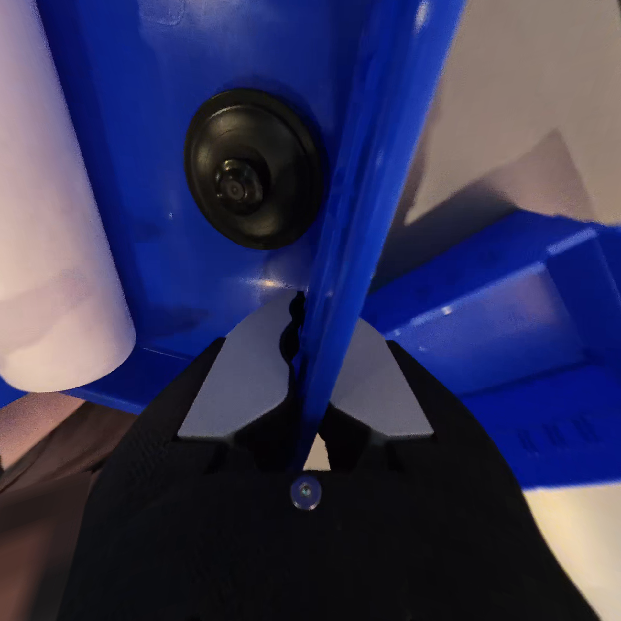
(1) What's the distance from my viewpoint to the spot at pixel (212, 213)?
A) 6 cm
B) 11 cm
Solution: B
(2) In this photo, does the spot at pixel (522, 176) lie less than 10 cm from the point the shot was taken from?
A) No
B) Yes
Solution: A
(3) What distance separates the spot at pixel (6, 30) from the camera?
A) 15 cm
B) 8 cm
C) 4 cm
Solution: B
